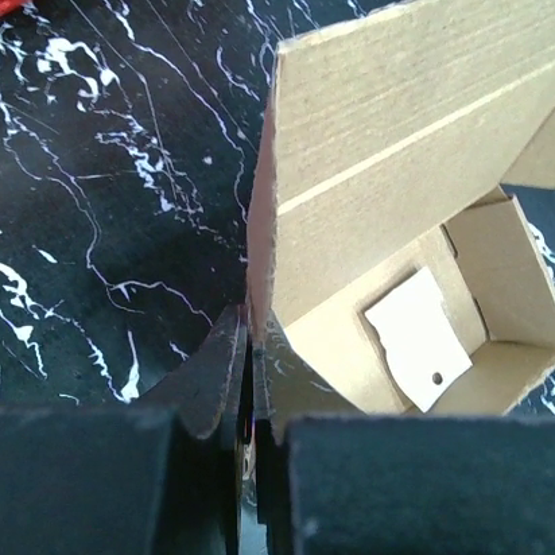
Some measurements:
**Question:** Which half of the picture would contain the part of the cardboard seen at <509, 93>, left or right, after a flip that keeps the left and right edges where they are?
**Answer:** Right

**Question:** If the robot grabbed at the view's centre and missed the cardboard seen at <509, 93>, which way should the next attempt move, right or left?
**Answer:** Right

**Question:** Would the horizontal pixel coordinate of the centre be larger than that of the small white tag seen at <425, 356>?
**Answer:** No

